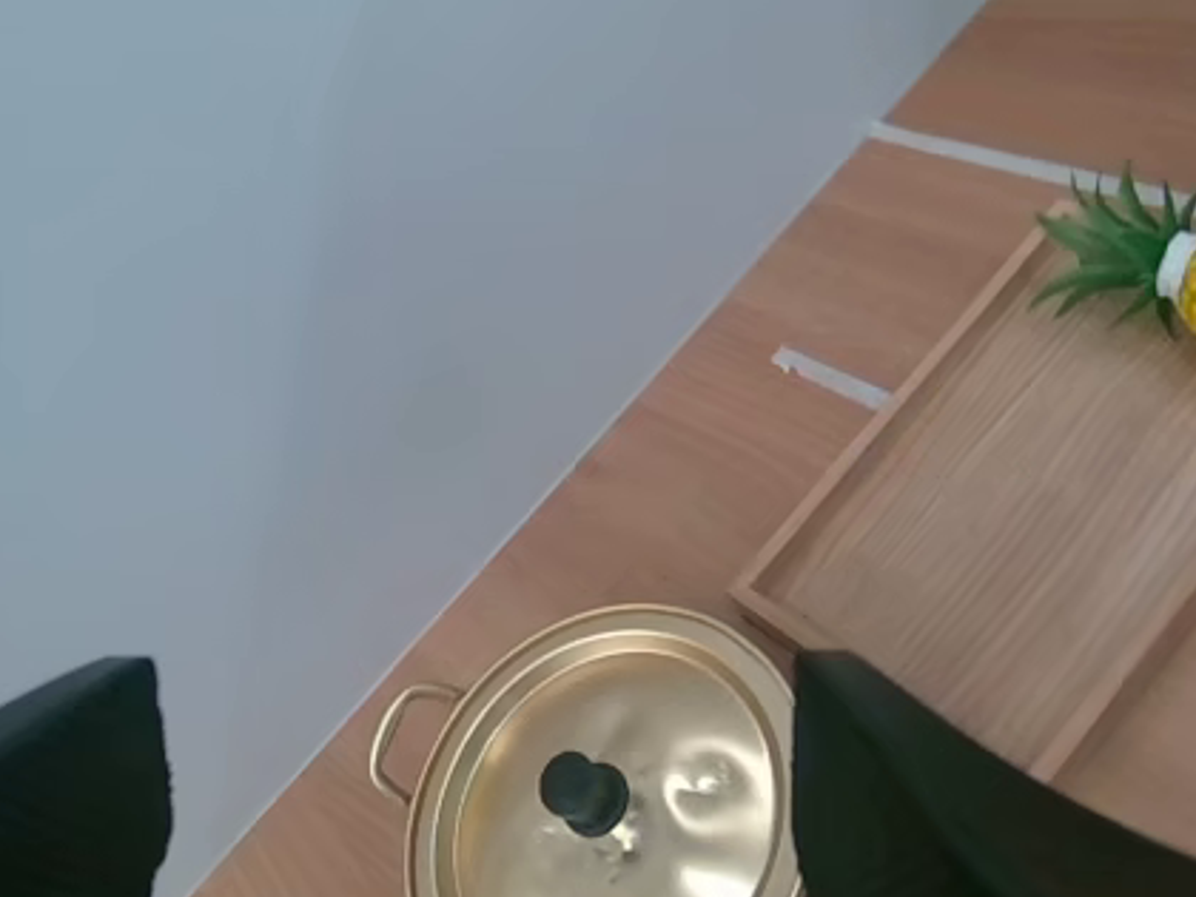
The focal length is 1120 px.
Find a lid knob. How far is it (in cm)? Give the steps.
Position in the image: (585, 790)
Edge pixels: (550, 761), (617, 819)
Span in the image = √((617 − 550)² + (819 − 761)²) = 89 px
Physical span ≈ 3.3 cm
Depth = focal length × physical span / span in the image = 1120 × 3.3 / 89 = 41.5 cm
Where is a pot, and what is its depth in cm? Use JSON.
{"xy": [605, 895], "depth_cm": 39.3}
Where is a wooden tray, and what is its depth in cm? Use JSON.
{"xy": [1040, 511], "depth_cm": 47.6}
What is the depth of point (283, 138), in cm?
44.6
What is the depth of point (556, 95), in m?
0.523
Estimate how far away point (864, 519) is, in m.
0.512
